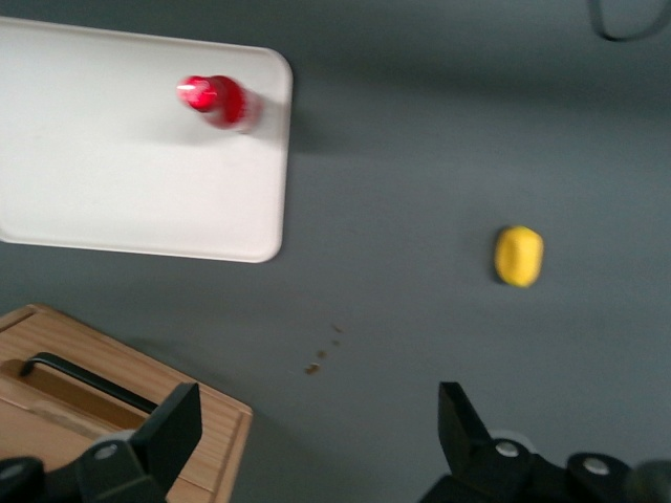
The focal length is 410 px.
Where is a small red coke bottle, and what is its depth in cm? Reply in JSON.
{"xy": [226, 105], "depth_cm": 36.2}
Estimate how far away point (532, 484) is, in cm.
8.7
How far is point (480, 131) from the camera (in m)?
0.522
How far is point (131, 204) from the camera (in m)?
0.522
